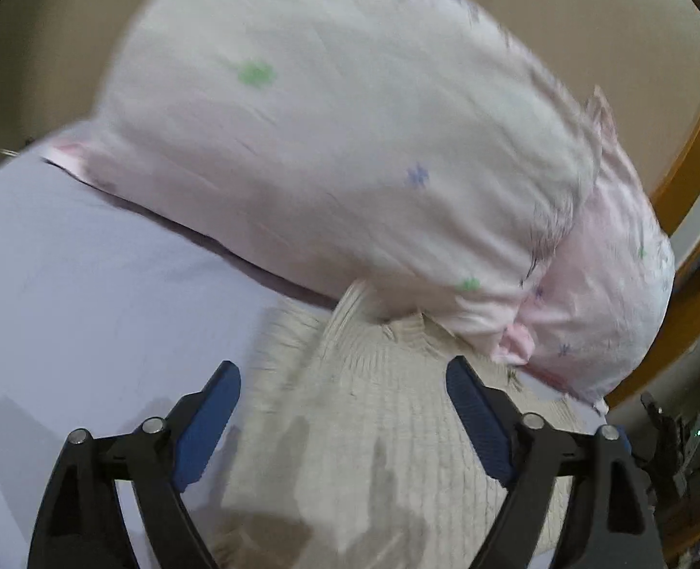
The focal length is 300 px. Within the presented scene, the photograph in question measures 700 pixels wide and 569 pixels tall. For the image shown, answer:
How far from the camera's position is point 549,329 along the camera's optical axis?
0.340 meters

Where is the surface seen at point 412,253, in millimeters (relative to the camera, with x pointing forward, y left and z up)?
(238, -51, 25)

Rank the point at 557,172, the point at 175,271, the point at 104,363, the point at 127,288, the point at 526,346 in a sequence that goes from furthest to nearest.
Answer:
the point at 526,346, the point at 557,172, the point at 175,271, the point at 127,288, the point at 104,363

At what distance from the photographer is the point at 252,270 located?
24.7cm

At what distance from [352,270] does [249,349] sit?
10.3cm

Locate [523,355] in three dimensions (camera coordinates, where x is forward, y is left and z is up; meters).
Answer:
(0.349, -0.237, -0.097)

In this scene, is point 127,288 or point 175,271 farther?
point 175,271

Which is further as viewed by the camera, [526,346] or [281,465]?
[526,346]

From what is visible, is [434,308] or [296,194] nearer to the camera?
[296,194]

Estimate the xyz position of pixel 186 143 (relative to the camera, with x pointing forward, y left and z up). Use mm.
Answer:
(173, 117, 101)

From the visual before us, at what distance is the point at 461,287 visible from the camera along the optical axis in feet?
0.869

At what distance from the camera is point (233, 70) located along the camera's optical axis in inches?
6.18

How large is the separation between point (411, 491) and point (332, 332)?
0.142m

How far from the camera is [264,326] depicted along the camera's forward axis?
21.3 cm

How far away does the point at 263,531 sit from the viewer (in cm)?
11.3

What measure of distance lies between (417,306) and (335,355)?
9.7 cm

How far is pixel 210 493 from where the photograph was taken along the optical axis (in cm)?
11.6

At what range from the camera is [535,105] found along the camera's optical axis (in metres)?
0.203

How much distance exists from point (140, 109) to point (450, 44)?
0.254 meters

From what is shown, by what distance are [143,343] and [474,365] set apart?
32.4 cm

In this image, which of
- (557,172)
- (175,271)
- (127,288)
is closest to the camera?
(127,288)

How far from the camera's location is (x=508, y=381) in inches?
13.15

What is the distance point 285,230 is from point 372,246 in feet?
0.222
